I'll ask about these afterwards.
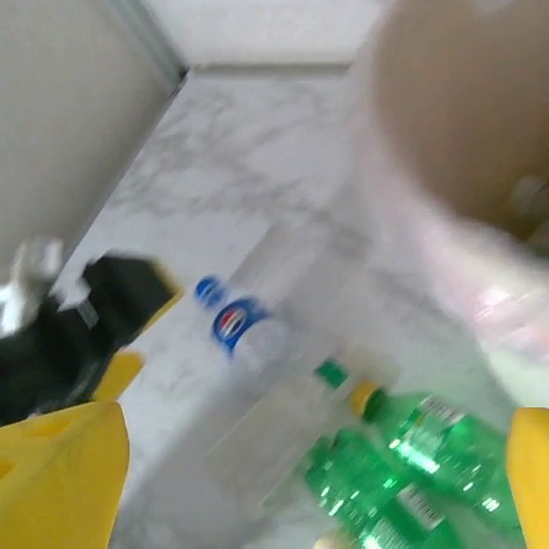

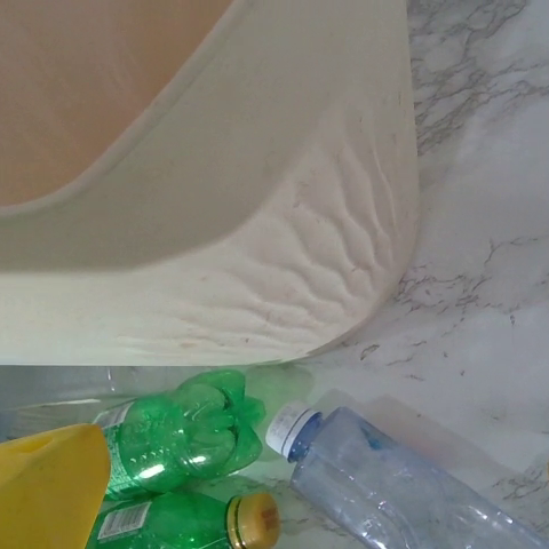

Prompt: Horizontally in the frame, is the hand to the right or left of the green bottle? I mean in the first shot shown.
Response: left

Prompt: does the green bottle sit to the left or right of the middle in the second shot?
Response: left

